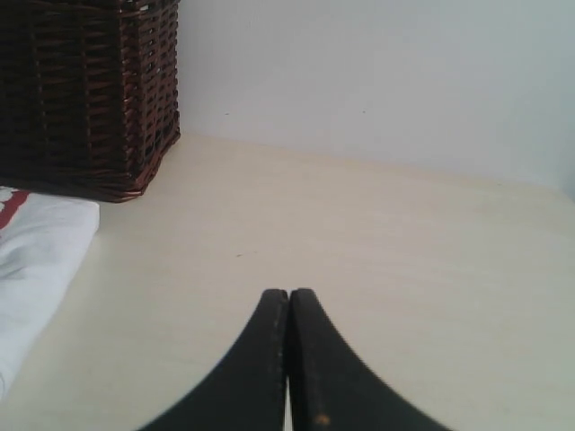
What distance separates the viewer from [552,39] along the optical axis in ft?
1.896

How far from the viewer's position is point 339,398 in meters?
0.069

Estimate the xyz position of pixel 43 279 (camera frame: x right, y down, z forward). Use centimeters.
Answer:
(-17.4, 5.7, 32.1)

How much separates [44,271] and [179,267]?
0.379 ft

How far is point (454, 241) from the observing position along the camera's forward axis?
1.680 feet

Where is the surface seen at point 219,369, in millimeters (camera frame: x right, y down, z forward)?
(-12, 30, 78)

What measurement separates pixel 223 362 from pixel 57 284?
0.297m

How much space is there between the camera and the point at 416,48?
60.0 cm

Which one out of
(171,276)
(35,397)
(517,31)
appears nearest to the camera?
(35,397)

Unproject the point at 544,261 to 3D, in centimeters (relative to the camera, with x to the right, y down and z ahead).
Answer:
(28.8, 6.9, 49.9)

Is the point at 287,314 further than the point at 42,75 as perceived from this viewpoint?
No

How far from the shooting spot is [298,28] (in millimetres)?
599

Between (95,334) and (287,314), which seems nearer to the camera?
(287,314)

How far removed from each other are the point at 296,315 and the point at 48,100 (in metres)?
0.433

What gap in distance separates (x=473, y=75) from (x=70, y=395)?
59.2 cm

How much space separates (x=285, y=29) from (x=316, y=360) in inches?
22.89

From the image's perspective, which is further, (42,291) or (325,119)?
(325,119)

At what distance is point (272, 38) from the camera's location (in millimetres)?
609

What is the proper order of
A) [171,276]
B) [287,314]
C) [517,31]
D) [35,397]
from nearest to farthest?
[287,314]
[35,397]
[171,276]
[517,31]

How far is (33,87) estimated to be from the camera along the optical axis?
433mm

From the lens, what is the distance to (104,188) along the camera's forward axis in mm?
493

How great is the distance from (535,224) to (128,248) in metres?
0.491

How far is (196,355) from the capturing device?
0.329 meters
